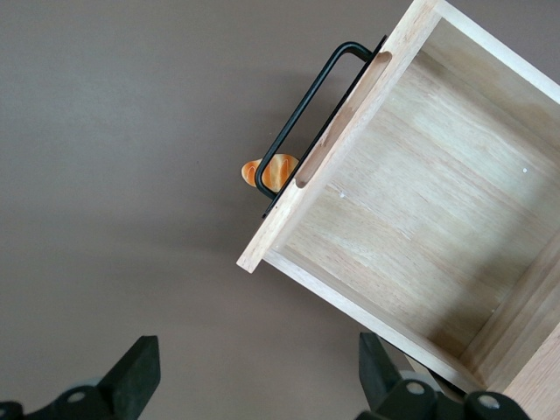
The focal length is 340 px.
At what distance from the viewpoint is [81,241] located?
1.958 ft

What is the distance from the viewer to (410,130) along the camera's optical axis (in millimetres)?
369

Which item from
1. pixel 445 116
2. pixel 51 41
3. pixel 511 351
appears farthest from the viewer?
pixel 51 41

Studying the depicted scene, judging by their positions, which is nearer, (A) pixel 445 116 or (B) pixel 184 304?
(A) pixel 445 116

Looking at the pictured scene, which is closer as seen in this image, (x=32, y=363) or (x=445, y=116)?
(x=445, y=116)

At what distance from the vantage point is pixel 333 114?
0.304 meters

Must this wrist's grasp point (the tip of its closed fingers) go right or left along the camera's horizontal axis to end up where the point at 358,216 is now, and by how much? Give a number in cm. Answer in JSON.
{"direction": "right", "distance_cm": 9.7}

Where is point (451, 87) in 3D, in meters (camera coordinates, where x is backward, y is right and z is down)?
(-0.362, 0.182, -0.137)

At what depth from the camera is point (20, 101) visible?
568mm

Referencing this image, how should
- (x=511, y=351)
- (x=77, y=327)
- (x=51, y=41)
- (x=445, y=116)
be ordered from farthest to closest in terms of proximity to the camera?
(x=77, y=327) > (x=51, y=41) > (x=445, y=116) > (x=511, y=351)

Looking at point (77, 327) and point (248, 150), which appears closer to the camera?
point (248, 150)

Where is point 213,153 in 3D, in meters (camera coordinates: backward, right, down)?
(-0.580, -0.119, -0.105)

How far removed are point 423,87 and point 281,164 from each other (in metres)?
0.249

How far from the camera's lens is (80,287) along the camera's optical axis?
607mm

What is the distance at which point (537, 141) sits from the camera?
37.1cm

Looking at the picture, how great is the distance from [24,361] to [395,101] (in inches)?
29.92

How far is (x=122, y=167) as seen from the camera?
1.910ft

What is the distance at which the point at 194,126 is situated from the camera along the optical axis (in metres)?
0.575

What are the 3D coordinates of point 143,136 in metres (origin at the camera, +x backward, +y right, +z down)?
(-0.576, -0.238, -0.135)

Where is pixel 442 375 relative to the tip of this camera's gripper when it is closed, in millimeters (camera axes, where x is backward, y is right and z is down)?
(-148, 160, 96)

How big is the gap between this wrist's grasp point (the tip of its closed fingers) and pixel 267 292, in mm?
455

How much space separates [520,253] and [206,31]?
55.3cm

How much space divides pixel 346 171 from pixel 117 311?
49.4 centimetres

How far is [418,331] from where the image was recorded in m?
0.396

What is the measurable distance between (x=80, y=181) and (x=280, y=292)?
1.312 feet

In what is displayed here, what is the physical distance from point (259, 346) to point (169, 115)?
43.9cm

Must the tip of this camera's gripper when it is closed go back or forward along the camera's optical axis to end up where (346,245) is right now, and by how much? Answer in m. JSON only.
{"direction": "forward", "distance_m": 0.221}
